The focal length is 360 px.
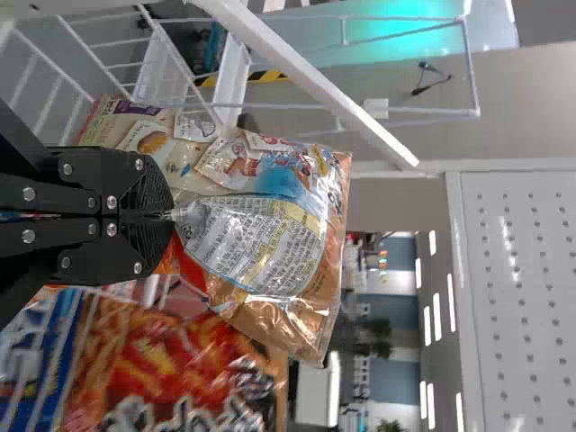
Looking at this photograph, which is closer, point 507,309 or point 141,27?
point 507,309

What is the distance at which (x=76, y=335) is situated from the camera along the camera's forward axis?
32.9 cm

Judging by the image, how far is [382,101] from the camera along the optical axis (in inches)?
67.63

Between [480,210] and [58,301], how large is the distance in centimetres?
43.3

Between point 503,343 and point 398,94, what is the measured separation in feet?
5.255

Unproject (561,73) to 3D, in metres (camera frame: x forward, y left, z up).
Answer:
(1.554, -1.189, 0.623)

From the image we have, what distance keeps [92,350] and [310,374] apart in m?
3.740

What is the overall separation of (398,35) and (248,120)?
38.26 inches

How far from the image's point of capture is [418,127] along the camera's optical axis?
5.304 ft

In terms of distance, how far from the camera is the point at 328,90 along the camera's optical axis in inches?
12.10

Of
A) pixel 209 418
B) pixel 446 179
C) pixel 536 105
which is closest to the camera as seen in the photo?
pixel 209 418

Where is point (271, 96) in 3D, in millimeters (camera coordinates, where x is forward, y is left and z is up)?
(1942, 113, 644)

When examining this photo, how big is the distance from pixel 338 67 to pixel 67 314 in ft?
6.087

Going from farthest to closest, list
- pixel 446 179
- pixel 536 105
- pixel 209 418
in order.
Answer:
pixel 536 105 → pixel 446 179 → pixel 209 418

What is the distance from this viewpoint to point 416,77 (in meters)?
1.714

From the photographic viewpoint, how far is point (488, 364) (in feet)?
1.020

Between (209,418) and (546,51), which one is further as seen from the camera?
(546,51)

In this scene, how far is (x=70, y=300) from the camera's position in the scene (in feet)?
1.127

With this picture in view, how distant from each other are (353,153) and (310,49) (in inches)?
29.19

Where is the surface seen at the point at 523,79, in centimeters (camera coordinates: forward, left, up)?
(158.8, -104.6, 60.9)

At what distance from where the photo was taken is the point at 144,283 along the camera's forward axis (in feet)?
1.354

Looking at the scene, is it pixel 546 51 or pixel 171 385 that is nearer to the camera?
pixel 171 385

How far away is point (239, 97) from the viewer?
6.012 feet
